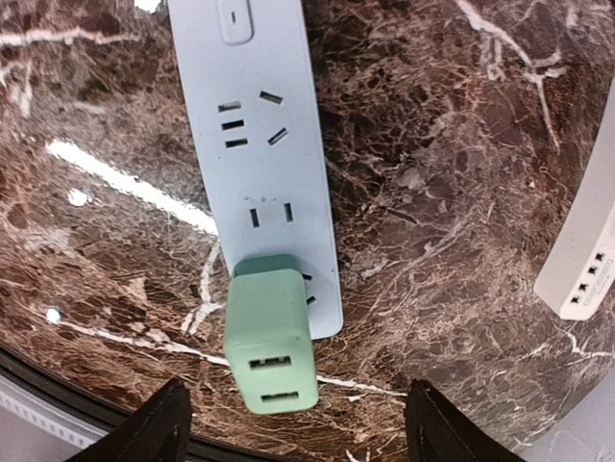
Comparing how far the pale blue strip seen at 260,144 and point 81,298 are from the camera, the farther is point 81,298.
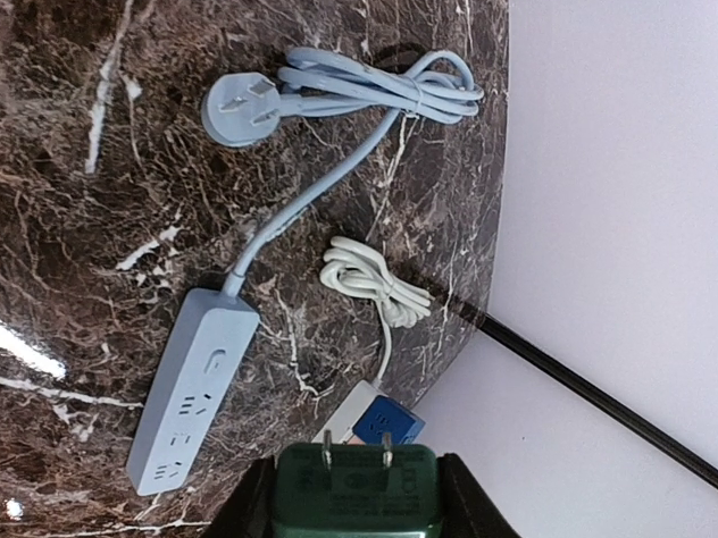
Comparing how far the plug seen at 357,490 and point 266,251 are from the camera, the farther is point 266,251.
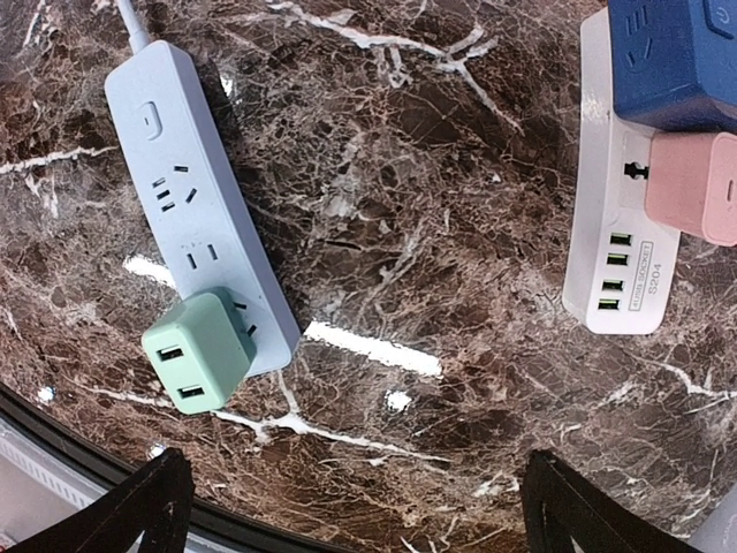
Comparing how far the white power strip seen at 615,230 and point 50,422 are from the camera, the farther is point 50,422.
